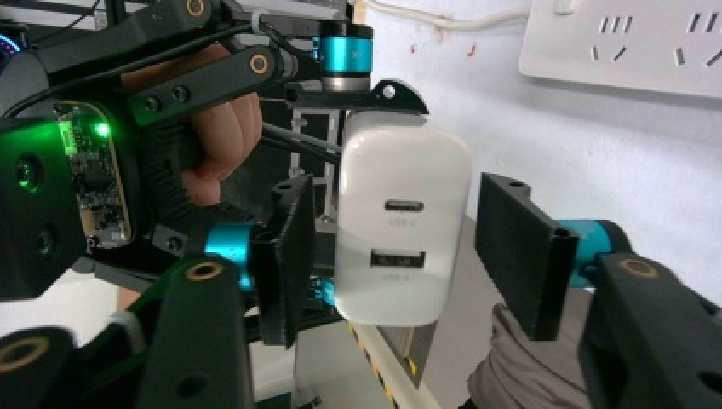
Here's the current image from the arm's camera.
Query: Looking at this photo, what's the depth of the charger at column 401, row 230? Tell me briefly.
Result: The camera is 8.7 centimetres from the charger at column 401, row 230.
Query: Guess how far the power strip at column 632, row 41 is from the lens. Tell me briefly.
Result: Maybe 19.0 centimetres.
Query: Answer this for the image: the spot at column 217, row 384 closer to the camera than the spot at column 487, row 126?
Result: yes
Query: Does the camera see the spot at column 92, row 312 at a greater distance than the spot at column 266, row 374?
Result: no
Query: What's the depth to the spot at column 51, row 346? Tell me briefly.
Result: Its depth is about 6.1 centimetres.
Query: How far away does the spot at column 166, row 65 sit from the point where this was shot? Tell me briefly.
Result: It's about 9.9 centimetres away.
